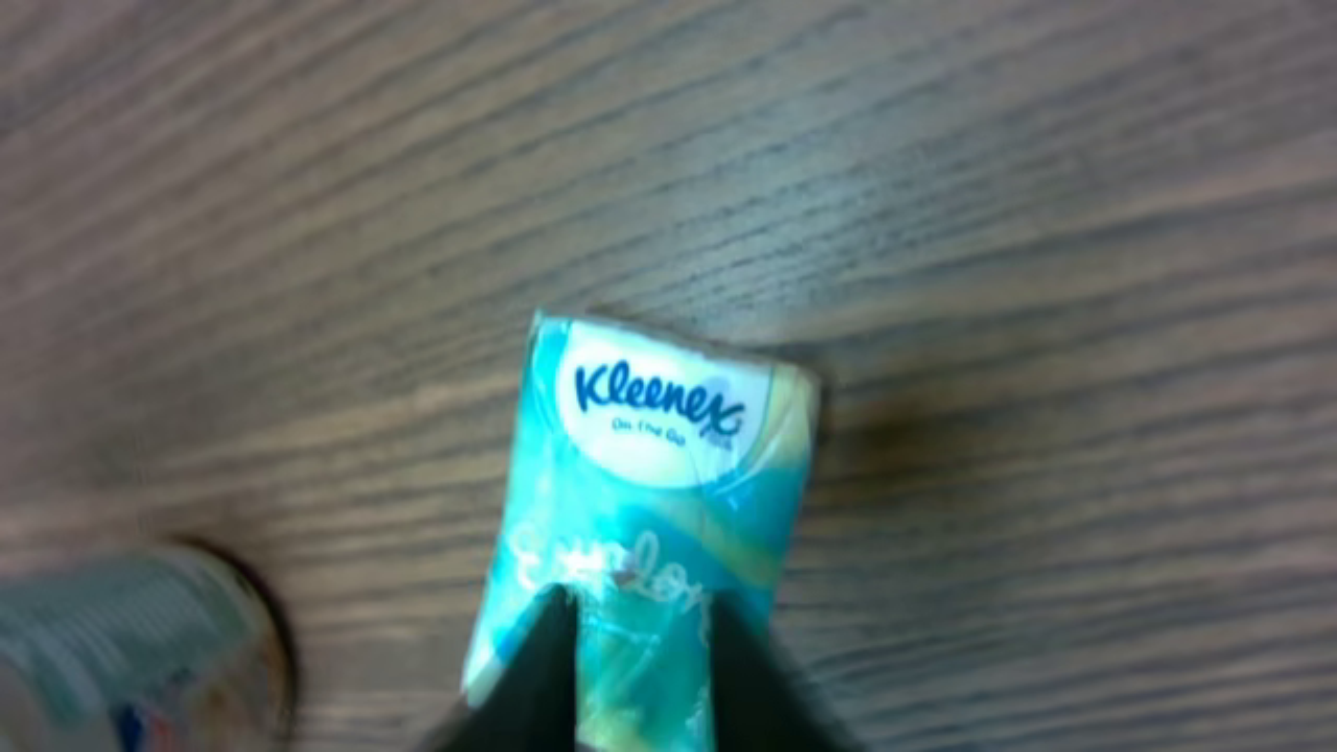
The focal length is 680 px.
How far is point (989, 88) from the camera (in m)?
0.126
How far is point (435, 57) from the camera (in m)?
0.149
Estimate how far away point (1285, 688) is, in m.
0.119
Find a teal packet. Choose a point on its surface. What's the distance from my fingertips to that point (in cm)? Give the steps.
Where the fingertips would meet: pixel (660, 621), depth ≈ 9.5 cm
Teal packet: pixel (661, 452), depth ≈ 11.2 cm
Ahead = object depth − fingertip depth = 11.2 − 9.5 = 1.7 cm
Right of the fingertips ≈ 0.0 cm
Down from the fingertips ≈ -2.2 cm
Straight-line distance = √(ahead² + right² + down²) = √(1.7² + 0.0² + (-2.2)²) = 2.8 cm
